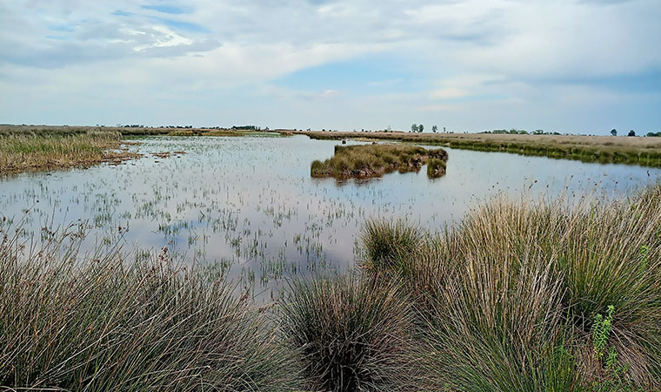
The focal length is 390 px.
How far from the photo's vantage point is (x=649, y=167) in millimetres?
30547

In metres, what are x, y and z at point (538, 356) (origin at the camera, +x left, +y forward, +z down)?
(-1.67, 3.13, 1.28)

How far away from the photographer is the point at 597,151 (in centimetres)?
4228

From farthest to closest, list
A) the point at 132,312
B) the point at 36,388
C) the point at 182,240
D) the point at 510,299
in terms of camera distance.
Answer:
the point at 182,240, the point at 510,299, the point at 132,312, the point at 36,388

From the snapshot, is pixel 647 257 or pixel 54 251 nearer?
pixel 54 251

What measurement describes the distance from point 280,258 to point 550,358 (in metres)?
6.70

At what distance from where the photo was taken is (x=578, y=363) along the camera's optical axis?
2922 millimetres

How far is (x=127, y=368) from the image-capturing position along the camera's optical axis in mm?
2557

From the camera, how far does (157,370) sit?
2580 mm

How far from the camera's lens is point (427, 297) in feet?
17.4

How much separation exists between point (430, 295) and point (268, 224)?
7288 mm

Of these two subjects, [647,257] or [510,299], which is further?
[647,257]

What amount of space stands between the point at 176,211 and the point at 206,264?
571cm

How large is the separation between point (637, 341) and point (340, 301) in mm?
3125

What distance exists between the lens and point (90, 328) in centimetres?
245

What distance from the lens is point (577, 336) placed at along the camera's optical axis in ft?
13.6

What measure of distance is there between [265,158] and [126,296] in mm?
32560

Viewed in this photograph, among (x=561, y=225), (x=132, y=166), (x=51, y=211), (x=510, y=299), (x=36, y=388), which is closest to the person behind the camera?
(x=36, y=388)

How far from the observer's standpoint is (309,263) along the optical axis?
337 inches

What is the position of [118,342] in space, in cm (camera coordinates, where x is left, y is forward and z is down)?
(140, 259, 97)

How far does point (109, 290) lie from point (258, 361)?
4.47 feet

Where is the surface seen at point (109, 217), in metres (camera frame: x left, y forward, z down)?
(6.62, 11.71, 0.64)

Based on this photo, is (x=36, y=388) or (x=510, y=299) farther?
(x=510, y=299)
